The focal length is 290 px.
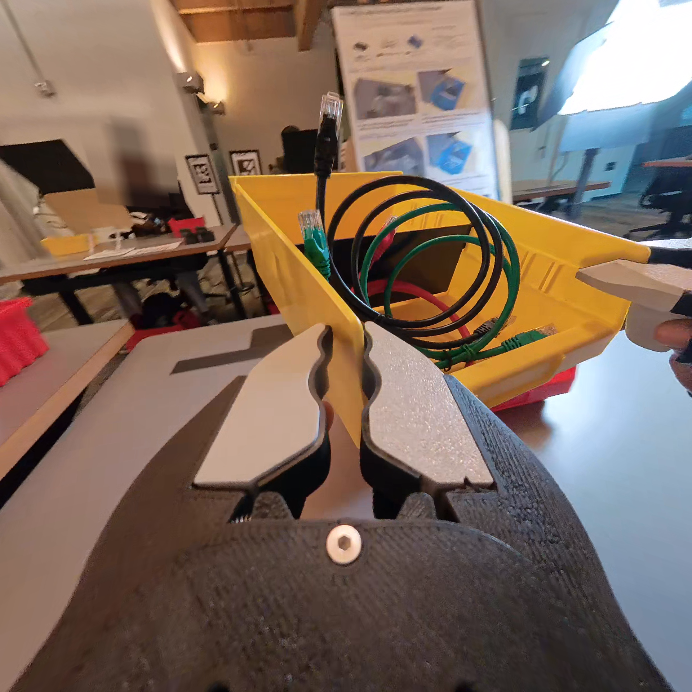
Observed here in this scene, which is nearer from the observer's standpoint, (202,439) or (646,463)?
(202,439)

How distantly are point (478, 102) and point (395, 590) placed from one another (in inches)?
31.24

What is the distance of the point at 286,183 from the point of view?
0.982ft

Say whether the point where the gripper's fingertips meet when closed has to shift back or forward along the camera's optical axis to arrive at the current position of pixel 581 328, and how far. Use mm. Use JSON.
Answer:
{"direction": "forward", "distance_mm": 54}

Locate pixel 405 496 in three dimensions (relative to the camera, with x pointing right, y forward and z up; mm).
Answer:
(14, 69, -36)

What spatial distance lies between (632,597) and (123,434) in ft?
1.959

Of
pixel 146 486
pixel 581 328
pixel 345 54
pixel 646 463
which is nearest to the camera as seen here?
pixel 146 486

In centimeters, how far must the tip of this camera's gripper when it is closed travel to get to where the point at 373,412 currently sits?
7.0

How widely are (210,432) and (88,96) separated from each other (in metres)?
5.243

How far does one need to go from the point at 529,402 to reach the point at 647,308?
0.234m

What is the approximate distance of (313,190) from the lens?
1.037 ft

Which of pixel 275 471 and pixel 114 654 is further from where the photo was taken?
pixel 275 471

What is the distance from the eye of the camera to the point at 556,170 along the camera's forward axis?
178.83 inches

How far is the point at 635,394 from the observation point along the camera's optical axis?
397 millimetres

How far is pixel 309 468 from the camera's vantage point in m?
0.071

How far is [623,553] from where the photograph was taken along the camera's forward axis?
0.249 metres

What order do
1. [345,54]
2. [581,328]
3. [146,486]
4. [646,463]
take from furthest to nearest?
[345,54] → [646,463] → [581,328] → [146,486]

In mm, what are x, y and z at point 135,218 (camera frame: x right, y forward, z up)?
(-1443, 1992, 877)

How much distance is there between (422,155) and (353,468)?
1.951ft

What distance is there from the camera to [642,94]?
2.031ft

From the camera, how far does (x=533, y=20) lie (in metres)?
3.811

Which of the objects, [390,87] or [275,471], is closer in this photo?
[275,471]

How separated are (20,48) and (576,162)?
7.201m

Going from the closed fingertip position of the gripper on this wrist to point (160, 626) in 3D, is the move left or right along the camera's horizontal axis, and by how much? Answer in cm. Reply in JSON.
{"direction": "left", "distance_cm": 2.6}

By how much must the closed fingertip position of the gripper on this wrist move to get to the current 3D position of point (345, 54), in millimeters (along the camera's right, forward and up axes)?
(0, 404, 542)

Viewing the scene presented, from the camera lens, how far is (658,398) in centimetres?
38.8

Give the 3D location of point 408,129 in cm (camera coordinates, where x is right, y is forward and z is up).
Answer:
(12.3, 57.1, 42.5)
